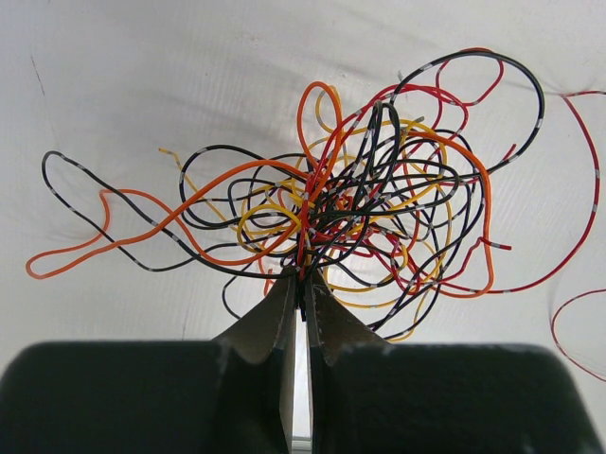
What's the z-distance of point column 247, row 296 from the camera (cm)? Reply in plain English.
The camera sees point column 247, row 296 at a depth of 24.0 centimeters.

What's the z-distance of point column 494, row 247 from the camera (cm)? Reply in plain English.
The camera sees point column 494, row 247 at a depth of 25.9 centimeters.

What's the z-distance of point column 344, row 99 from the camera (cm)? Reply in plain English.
The camera sees point column 344, row 99 at a depth of 20.4 centimeters.

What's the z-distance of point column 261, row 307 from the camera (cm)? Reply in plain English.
The camera sees point column 261, row 307 at a depth of 10.2 centimeters.

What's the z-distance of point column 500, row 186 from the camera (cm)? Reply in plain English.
The camera sees point column 500, row 186 at a depth of 24.2 centimeters.

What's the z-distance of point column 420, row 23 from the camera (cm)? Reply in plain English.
The camera sees point column 420, row 23 at a depth of 19.6 centimeters.

